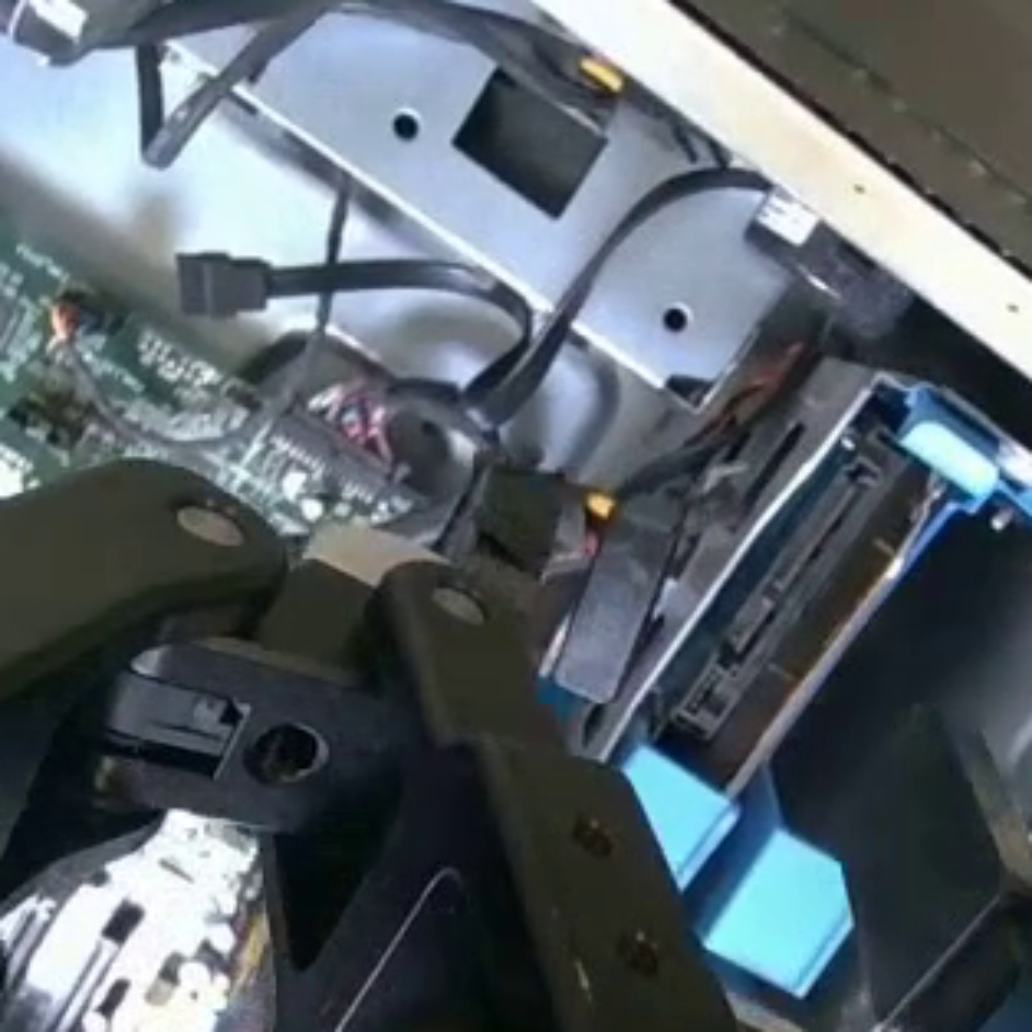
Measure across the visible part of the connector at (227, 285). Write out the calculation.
Real span ≈ 2.0 cm
Edge pixels: (179, 285), (271, 285)
Span in the image = 271 - 179 = 92 px
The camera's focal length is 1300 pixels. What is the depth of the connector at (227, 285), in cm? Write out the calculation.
Distance = focal length · real span / span in the image = 1300 · 2.0 / 92 = 28.3 cm
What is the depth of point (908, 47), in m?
0.175
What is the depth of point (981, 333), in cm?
18.8
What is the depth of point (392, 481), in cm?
33.4
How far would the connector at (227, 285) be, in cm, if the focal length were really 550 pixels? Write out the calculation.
Distance = focal length · real span / span in the image = 550 · 2.0 / 92 = 12.0 cm
